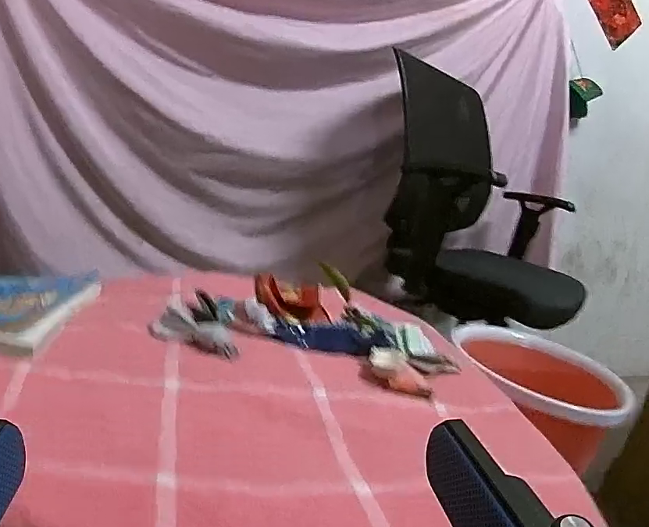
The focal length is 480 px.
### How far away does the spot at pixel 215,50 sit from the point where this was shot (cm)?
It's 115.0 cm away.

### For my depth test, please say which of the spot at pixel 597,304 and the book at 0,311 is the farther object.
The spot at pixel 597,304 is farther.

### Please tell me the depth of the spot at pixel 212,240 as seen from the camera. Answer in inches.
It's about 48.8 in away.

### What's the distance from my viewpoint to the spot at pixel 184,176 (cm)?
118.4 cm.

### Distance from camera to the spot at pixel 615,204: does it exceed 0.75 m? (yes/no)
yes

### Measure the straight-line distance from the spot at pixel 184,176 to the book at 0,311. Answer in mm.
Straight line: 878 mm.

